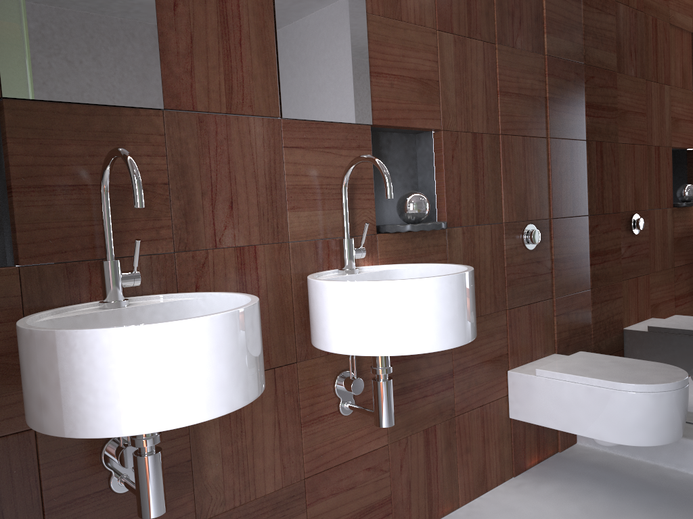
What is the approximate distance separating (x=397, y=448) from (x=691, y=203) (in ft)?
4.76

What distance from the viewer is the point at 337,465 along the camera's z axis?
1.68 metres

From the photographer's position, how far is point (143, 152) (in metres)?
1.30

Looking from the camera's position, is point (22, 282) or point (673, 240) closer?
point (22, 282)

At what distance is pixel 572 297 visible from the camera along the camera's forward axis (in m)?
2.48

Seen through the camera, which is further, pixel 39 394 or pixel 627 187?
pixel 627 187

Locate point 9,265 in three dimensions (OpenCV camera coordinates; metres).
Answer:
(-0.68, 0.01, 1.22)

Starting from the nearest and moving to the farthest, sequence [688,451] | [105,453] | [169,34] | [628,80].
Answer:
1. [105,453]
2. [169,34]
3. [688,451]
4. [628,80]

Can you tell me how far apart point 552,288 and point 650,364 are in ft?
1.52

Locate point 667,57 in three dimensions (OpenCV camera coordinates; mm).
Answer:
(1216, -765, 2272)

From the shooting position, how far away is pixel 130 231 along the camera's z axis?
1.28 m

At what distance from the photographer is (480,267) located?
209cm

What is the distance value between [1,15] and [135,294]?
0.59 meters

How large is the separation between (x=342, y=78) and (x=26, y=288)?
3.17ft

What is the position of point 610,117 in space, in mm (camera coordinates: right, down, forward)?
(1079, -583, 2457)

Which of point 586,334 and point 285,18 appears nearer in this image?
point 285,18

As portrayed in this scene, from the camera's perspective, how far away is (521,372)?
217cm

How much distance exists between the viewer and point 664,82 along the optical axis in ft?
7.51

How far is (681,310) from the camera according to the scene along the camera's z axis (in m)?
2.32

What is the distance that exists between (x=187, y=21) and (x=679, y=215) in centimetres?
192

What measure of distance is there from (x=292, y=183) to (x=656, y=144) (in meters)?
1.57

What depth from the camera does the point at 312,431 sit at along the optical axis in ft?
5.31

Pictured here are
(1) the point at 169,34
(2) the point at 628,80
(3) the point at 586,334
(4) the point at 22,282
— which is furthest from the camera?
(3) the point at 586,334
